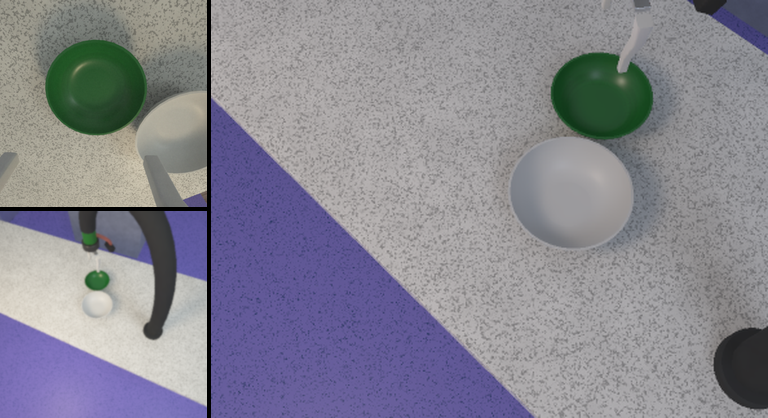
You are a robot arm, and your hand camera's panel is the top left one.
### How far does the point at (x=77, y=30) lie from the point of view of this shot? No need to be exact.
~192 mm

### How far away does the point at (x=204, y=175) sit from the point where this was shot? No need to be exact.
~321 mm

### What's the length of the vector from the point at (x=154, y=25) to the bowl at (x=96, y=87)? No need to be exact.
~115 mm

